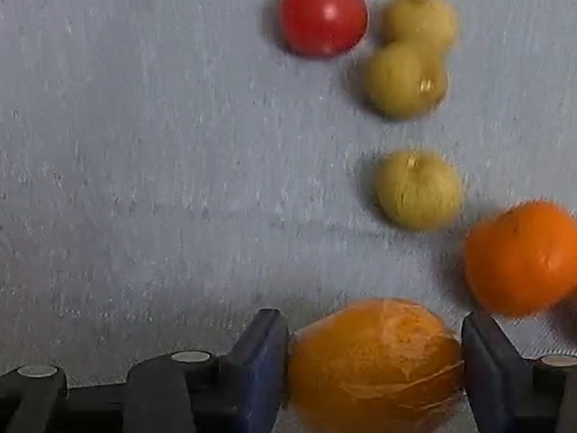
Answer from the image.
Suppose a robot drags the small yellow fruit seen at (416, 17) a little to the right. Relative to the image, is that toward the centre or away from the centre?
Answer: away from the centre
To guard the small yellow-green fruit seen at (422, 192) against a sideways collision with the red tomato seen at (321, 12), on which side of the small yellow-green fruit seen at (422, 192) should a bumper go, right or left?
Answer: left
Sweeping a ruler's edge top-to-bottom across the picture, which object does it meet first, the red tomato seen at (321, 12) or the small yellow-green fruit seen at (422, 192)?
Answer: the red tomato
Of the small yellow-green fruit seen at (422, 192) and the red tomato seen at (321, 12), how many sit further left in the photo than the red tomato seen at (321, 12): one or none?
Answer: none
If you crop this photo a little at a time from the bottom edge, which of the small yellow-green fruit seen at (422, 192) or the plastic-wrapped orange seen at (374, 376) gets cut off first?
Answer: the plastic-wrapped orange
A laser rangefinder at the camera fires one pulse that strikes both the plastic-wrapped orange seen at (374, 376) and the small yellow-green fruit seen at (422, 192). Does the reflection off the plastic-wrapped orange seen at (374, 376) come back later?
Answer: no
